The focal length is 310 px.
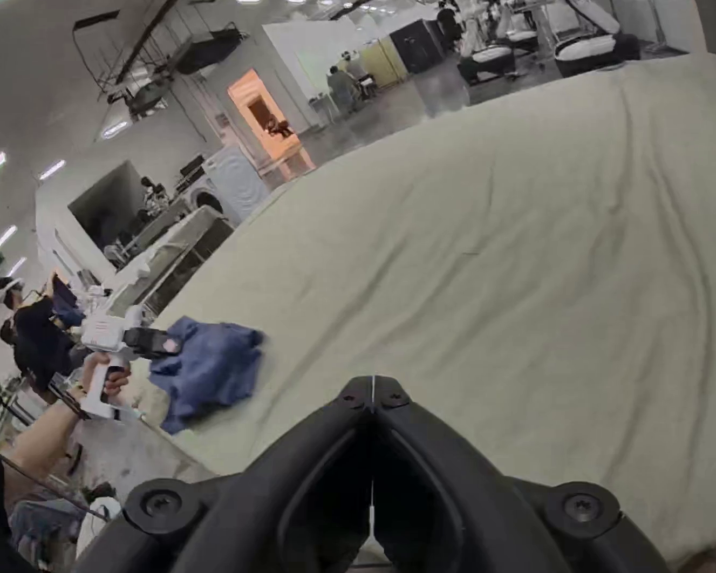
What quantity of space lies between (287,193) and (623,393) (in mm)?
1246

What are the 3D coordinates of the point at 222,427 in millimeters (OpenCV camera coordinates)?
(-192, 202, 383)

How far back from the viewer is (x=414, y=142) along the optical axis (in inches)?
33.92

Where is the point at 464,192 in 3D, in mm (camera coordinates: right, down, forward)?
(187, -163, 496)

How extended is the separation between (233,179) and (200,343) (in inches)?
103.67

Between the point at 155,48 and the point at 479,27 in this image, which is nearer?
the point at 479,27

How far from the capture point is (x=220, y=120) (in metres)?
6.684

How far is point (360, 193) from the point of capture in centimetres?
75.7

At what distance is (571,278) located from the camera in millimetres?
266

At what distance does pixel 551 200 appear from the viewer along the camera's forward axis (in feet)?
1.180

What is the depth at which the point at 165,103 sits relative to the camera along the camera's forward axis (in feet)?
19.340

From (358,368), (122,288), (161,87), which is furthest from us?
(161,87)

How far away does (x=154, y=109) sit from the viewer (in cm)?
571.6

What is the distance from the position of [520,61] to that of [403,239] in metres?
4.262

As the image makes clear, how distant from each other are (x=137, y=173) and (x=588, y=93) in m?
7.969

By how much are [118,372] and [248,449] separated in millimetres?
346

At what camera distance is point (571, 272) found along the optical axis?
0.270 meters

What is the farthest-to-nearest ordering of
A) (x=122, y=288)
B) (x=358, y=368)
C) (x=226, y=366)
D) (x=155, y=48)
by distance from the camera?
(x=155, y=48), (x=122, y=288), (x=226, y=366), (x=358, y=368)

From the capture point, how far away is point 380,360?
334 mm

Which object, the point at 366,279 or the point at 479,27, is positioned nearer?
the point at 366,279

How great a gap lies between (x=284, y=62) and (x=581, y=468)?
777.9 cm

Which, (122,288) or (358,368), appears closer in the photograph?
(358,368)

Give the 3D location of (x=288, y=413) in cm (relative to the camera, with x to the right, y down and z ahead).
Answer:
(-8.4, 15.3, 34.5)
